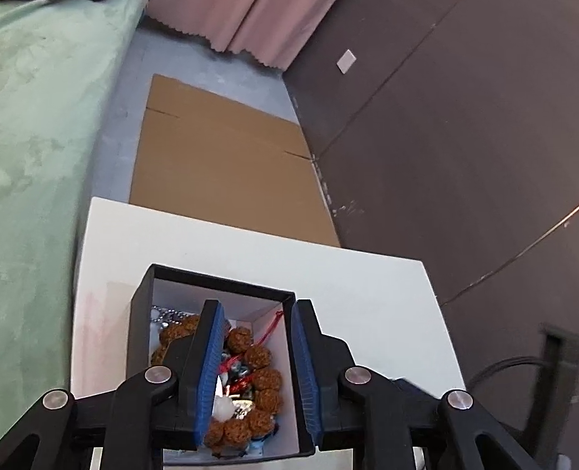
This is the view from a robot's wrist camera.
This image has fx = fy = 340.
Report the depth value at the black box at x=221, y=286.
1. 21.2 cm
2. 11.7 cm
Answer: 1.
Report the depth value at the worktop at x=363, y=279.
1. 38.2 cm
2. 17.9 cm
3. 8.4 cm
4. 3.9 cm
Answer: 1.
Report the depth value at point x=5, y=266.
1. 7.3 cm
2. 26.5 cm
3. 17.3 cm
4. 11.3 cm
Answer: 3.
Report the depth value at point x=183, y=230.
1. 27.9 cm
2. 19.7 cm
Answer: 1.
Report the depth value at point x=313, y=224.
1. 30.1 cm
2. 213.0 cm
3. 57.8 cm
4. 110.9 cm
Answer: 4.
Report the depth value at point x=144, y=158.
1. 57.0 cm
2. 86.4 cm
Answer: 2.
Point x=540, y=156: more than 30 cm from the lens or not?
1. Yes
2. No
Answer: 1.
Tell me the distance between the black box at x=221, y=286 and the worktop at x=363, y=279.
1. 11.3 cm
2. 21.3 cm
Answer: 2.
